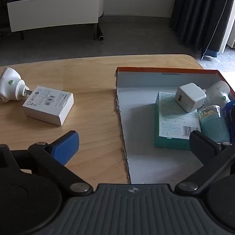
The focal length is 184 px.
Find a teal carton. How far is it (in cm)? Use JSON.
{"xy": [172, 119], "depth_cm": 28.0}
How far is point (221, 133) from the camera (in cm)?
25.6
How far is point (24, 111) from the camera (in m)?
0.276
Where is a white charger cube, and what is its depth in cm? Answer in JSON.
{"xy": [189, 96], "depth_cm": 28.3}
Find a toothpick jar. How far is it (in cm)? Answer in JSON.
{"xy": [212, 124], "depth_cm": 27.0}
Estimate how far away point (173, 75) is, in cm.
37.0
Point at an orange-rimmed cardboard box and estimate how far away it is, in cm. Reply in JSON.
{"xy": [165, 69], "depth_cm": 36.0}
